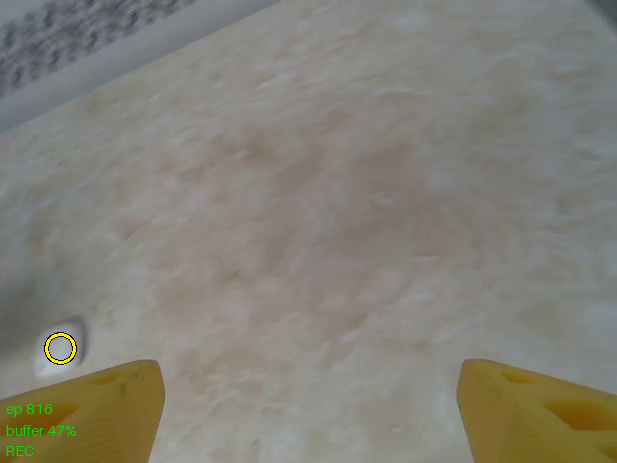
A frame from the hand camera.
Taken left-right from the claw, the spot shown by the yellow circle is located twenty-three centimetres left.
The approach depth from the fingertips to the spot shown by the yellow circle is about twenty centimetres.
